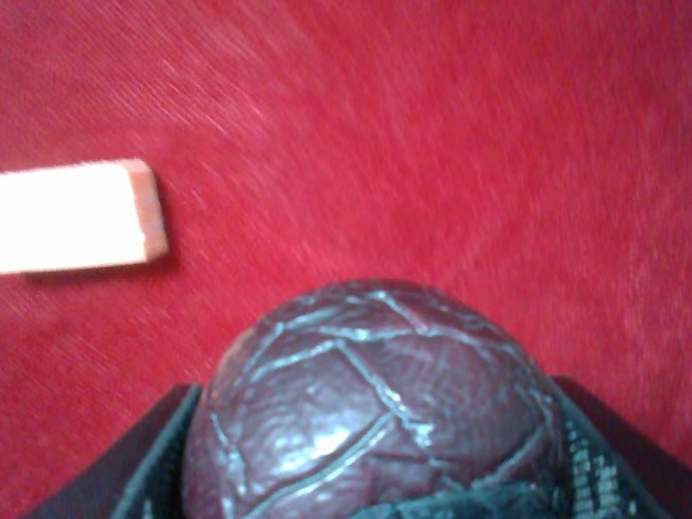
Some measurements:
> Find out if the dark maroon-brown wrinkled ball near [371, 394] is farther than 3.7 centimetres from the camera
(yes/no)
yes
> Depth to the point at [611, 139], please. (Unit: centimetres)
From the look of it, the point at [611, 139] is 25.2 centimetres from the camera.
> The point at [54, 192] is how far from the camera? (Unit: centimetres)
Looking through the camera, the point at [54, 192] is about 23.6 centimetres away.
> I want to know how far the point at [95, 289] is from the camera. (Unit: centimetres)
Looking through the camera, the point at [95, 289] is about 27.3 centimetres away.
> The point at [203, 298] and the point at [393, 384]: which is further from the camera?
When the point at [203, 298] and the point at [393, 384] are compared by camera distance, the farther is the point at [203, 298].
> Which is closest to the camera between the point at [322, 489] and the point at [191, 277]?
Checking the point at [322, 489] against the point at [191, 277], the one with less depth is the point at [322, 489].
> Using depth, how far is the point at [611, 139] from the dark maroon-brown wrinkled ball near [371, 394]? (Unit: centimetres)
As the crow flies, the point at [611, 139] to the dark maroon-brown wrinkled ball near [371, 394] is 20.4 centimetres.
